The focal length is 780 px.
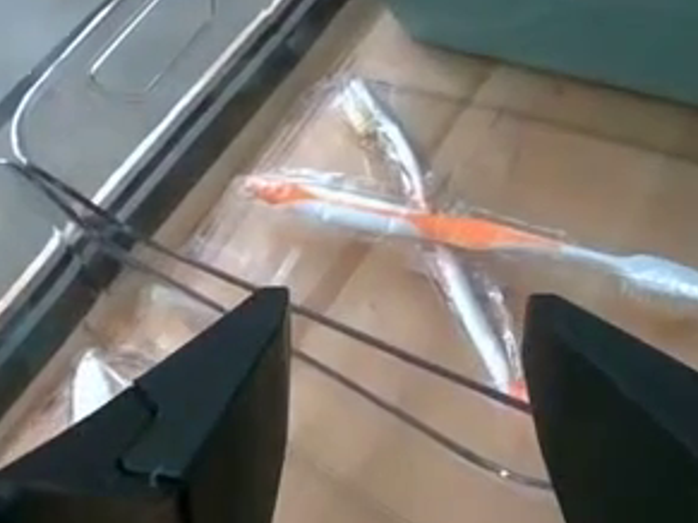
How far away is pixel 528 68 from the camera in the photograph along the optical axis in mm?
356

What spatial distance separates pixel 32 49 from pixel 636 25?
76.91 inches

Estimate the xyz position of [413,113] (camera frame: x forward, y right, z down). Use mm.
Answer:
(356, 30, -69)

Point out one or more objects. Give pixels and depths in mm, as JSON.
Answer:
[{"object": "orange toothbrush", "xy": [411, 224], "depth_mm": 305}]

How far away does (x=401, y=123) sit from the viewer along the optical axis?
353 mm

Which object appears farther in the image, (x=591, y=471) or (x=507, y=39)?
(x=507, y=39)

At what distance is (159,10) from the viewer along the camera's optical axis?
0.30 meters

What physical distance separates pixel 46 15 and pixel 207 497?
7.273 ft

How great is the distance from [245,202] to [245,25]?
4.02 inches

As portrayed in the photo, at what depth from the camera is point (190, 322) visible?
31.5 centimetres

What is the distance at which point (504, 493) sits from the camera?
256mm

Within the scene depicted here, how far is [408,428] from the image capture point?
0.28m

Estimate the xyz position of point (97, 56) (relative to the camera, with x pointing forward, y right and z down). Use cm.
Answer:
(27.6, -9.1, -7.5)

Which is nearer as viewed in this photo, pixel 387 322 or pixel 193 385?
pixel 193 385

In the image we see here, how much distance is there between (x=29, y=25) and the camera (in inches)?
79.38

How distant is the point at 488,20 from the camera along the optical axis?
33.6cm

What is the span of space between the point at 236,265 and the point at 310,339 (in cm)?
4.9

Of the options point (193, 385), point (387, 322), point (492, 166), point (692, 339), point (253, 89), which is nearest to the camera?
point (193, 385)
